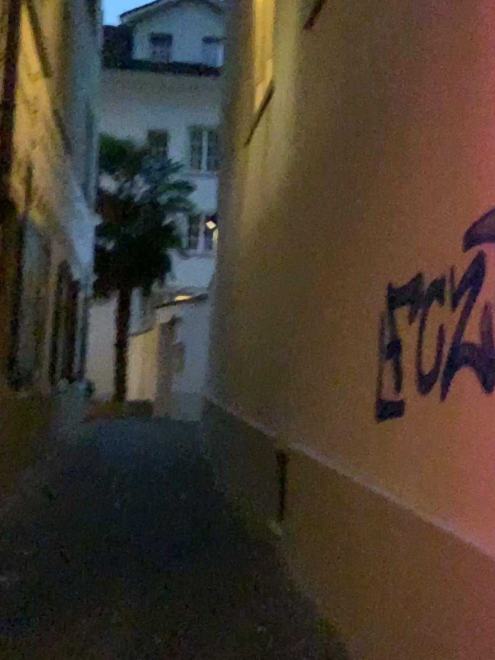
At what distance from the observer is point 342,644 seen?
4.19 metres

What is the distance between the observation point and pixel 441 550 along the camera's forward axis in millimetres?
2977

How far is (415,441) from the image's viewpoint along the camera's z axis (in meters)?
3.46

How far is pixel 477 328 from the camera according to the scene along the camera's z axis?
2.89 metres

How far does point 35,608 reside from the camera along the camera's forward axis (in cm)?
472

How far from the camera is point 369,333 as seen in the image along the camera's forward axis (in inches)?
165

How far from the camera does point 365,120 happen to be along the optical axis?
14.7 ft

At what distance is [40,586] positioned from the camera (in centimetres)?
501

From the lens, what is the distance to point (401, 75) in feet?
12.9
